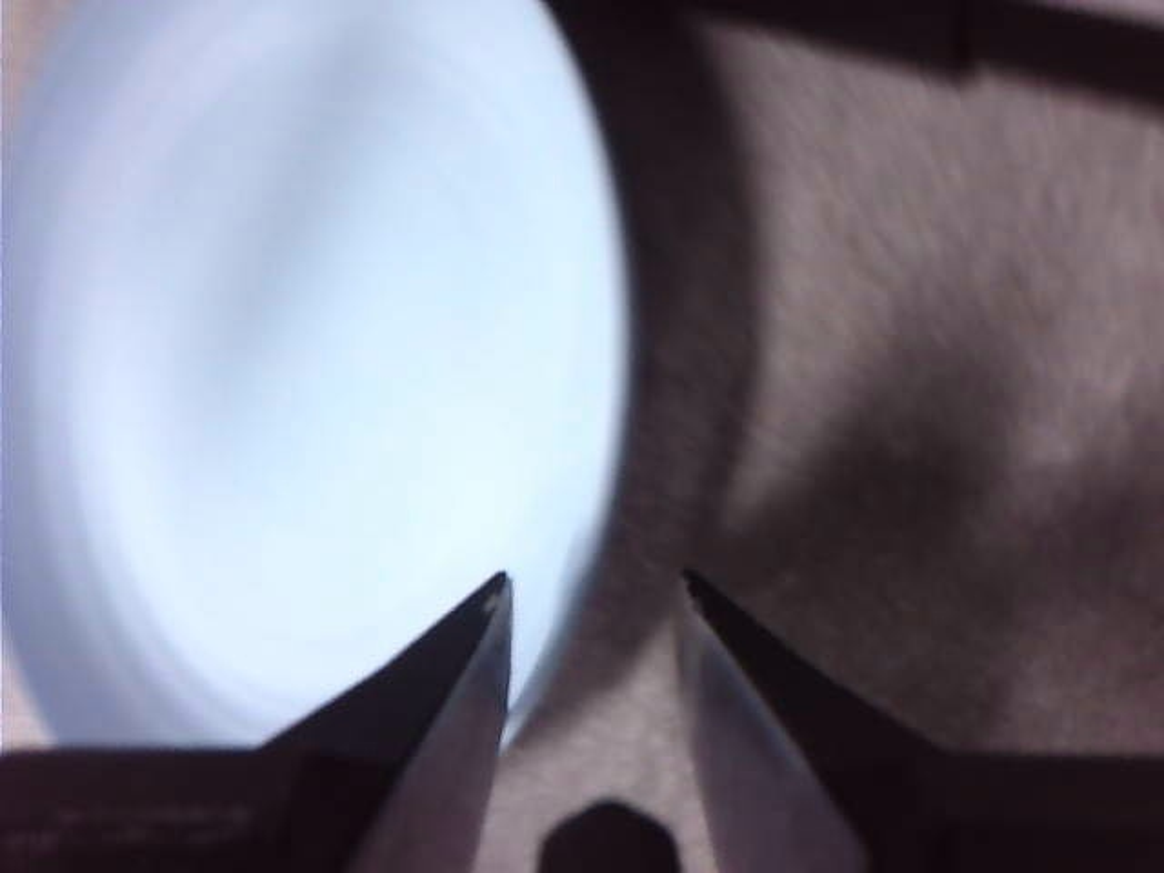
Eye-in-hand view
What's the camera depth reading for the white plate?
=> 186 mm
